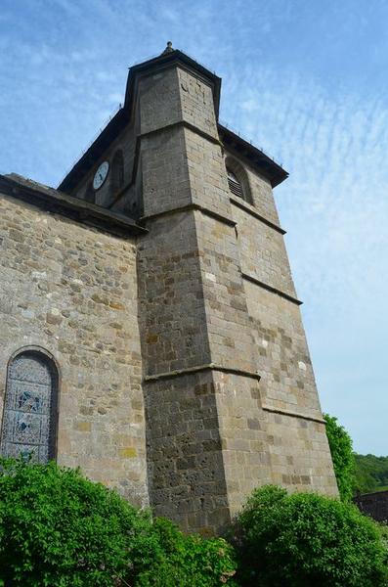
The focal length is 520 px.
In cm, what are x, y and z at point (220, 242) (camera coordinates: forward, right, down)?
(1009, 52, -100)

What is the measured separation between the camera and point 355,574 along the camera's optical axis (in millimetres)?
6457

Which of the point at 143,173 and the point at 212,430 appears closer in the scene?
the point at 212,430

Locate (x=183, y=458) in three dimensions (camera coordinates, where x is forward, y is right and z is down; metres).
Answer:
(7.93, -0.17, 2.53)

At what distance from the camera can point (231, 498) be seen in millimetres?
7426

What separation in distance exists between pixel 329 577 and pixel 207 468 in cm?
217

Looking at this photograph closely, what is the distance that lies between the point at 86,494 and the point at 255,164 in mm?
11435

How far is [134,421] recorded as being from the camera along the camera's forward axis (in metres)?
8.42

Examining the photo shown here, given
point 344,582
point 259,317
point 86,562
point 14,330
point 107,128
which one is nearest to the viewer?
point 86,562

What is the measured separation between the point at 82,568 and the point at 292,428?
6.01m

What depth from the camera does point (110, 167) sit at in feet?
45.4

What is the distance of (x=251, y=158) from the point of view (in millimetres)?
14812

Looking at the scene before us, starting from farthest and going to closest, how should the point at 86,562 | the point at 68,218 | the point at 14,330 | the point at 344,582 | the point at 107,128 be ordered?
1. the point at 107,128
2. the point at 68,218
3. the point at 14,330
4. the point at 344,582
5. the point at 86,562

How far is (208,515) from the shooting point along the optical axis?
7.43 meters

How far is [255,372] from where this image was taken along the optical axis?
9031 mm

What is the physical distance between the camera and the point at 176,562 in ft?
20.9

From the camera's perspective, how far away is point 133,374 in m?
8.83

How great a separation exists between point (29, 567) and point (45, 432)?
8.84 ft

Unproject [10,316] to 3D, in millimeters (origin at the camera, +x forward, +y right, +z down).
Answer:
(7684, -2737, 342)

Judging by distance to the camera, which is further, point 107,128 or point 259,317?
point 107,128

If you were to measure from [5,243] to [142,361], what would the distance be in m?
3.01

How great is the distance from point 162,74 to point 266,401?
7.76m
